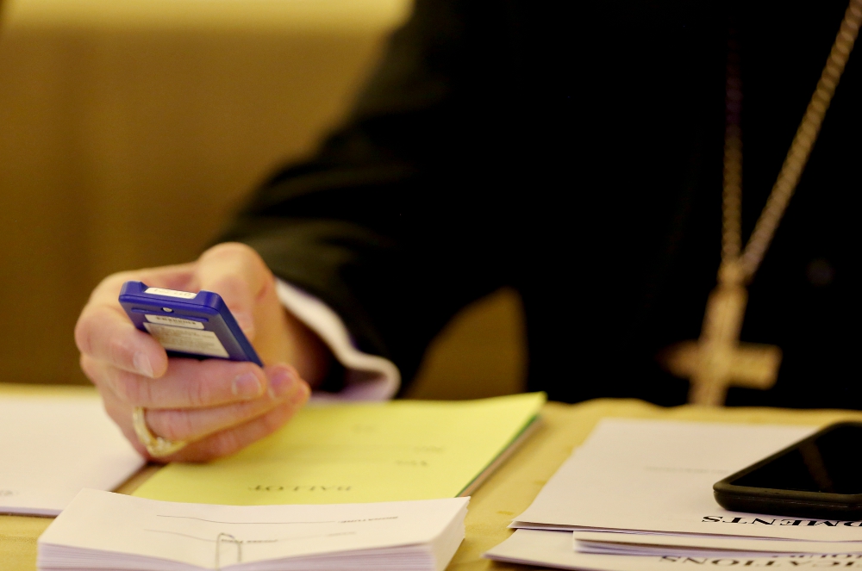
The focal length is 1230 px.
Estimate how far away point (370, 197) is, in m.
0.814
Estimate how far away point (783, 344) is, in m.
0.782
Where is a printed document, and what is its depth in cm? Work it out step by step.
Pixel: (359, 455)
Endpoints: (138, 493), (534, 417)
Size in pixels = sqrt((534 - 138)^2 + (493 - 417)^2) = 403 px
Real size: about 17.9 cm
Depth = focal length * real size / size in pixels = 1230 * 17.9 / 403 = 54.6 cm
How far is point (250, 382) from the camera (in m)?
0.518
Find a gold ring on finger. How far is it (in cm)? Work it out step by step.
Pixel: (152, 438)
Endpoints: (132, 417), (172, 453)
Size in pixels = sqrt((172 - 132)^2 + (453 - 417)^2) = 54 px
Real size: about 2.4 cm
Depth = focal length * real size / size in pixels = 1230 * 2.4 / 54 = 54.7 cm
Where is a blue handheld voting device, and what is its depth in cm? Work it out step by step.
Pixel: (187, 321)
Endpoints: (120, 294), (261, 363)
Size in pixels = sqrt((261 - 120)^2 + (363 - 294)^2) = 157 px
Real size: about 6.4 cm
Depth = focal length * real size / size in pixels = 1230 * 6.4 / 157 = 50.1 cm
